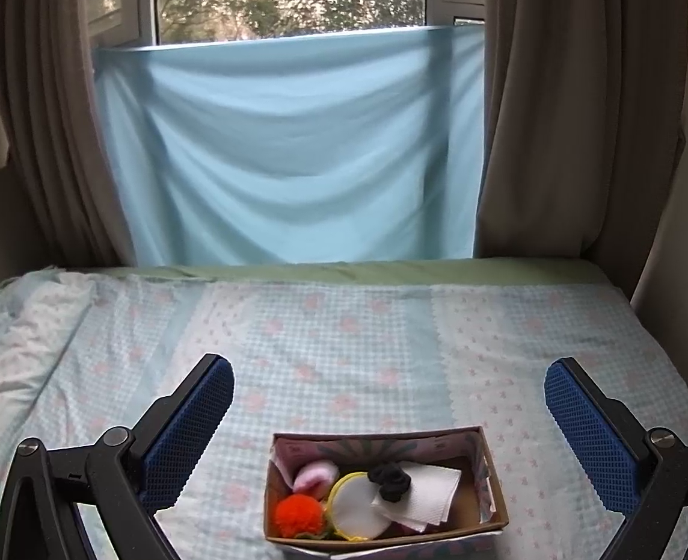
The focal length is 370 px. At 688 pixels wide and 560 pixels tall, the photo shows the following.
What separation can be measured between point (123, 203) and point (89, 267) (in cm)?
27.3

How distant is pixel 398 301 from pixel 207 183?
744 mm

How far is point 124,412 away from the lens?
0.661 meters

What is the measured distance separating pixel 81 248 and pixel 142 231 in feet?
0.863

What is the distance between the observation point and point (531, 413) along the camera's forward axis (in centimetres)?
60.0

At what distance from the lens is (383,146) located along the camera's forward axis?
1.045 m

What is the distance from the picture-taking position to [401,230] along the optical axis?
47.97 inches

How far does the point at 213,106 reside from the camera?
997mm

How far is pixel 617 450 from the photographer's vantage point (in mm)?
65

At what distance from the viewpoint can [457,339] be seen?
30.37 inches

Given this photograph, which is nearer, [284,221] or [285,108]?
[285,108]

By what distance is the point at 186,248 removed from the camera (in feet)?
4.307

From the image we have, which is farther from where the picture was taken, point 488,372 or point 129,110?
point 129,110

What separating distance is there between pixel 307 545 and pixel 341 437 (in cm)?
17.7

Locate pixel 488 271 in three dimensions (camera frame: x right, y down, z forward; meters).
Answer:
(0.387, -0.021, 0.949)

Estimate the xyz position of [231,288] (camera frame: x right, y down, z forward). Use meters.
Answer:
(-0.303, 0.026, 0.964)

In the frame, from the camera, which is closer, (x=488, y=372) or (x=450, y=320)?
(x=488, y=372)

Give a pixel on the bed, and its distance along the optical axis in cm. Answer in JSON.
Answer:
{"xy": [391, 329], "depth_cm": 81.5}
